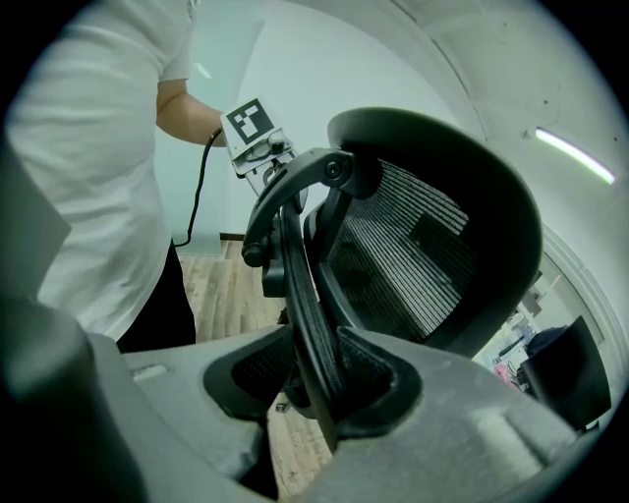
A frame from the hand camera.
Guess how far the spot at pixel [207, 252] is from the lens. Measure in cm.
139.8 cm.

camera distance: the spot at pixel [231, 287] less than the spot at pixel [235, 218]? (Y/N)
Y.

Pick the farther one: the spot at pixel [248, 162] or the spot at pixel [265, 322].
The spot at pixel [265, 322].

For this image, determine the depth of the spot at pixel [268, 118]. Measure in cm.
17.1 cm.

How much distance separates the camera from the spot at pixel [271, 309] (cm)?
117.3 cm.

Now find how far the spot at pixel [207, 252] is from the spot at pixel [235, 218]. Measure in cm.
48.3 cm.

Roughly how far is the spot at pixel [248, 162] from the spot at pixel [271, 309] in the actual scene (cm)?
118.3 cm.

